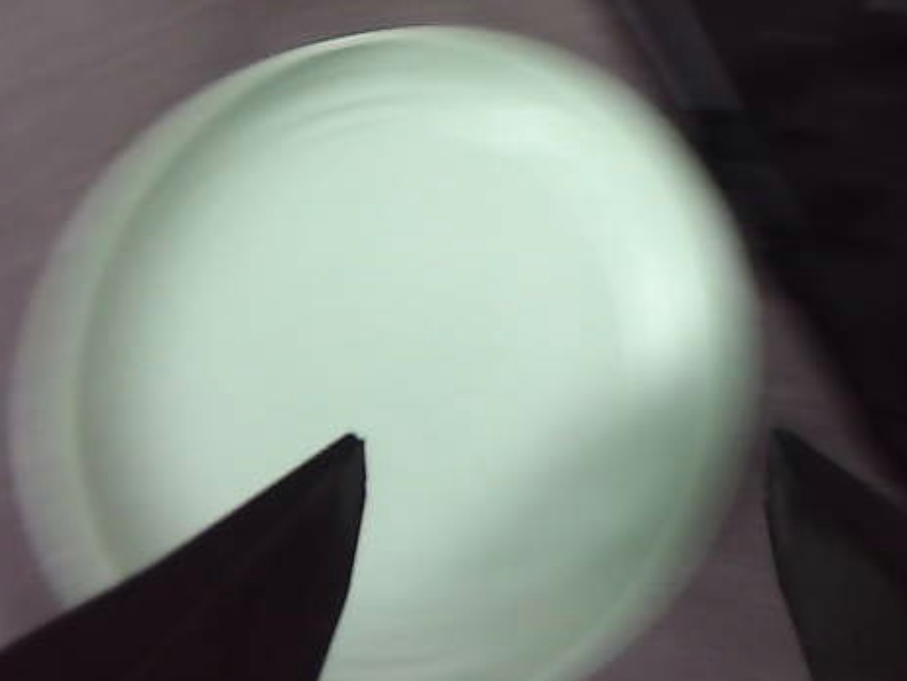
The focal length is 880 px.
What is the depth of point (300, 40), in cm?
30.1
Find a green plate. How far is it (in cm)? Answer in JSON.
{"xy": [392, 353], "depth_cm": 28.4}
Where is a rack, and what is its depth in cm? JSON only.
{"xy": [862, 176], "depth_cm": 32.3}
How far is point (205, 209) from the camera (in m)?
0.282
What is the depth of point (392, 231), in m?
0.291
